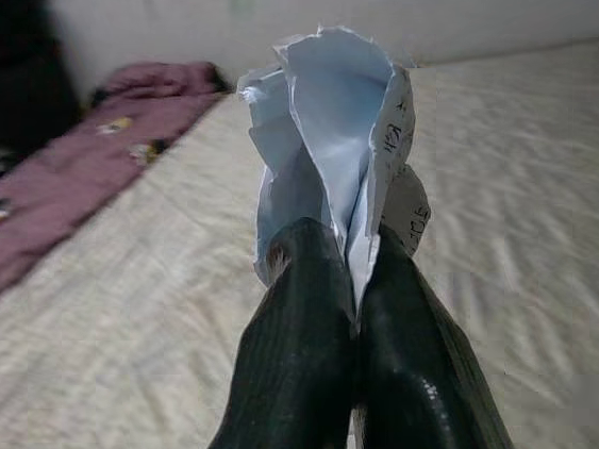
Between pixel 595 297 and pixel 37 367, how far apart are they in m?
0.637

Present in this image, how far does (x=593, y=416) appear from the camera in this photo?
35.2 centimetres

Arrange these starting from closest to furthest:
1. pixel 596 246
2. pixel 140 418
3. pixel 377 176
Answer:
pixel 377 176, pixel 140 418, pixel 596 246

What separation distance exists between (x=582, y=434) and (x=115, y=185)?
2.851 ft

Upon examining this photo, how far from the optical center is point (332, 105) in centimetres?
9.6

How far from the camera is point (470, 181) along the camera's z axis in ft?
2.239

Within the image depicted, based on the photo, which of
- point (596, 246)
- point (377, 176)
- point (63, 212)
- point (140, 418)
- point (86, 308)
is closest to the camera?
point (377, 176)

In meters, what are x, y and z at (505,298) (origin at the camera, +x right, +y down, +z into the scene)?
(0.224, 0.080, 0.471)

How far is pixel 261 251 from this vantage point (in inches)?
4.55

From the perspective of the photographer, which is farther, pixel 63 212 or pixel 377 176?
pixel 63 212

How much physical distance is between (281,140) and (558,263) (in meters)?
0.499

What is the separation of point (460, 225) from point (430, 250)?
0.225 feet

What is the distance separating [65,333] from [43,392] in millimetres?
92

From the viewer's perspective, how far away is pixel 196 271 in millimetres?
624

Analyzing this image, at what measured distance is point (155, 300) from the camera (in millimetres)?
589

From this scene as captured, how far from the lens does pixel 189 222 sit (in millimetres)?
747

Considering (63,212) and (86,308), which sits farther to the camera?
(63,212)

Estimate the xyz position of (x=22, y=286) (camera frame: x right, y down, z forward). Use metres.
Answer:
(-0.440, 0.099, 0.689)

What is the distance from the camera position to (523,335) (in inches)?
16.85

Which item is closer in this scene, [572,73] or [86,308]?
[86,308]

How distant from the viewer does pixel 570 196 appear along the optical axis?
1.983ft

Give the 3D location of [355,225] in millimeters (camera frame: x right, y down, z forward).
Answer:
(10, 0, 79)

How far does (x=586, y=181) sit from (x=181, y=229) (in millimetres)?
631
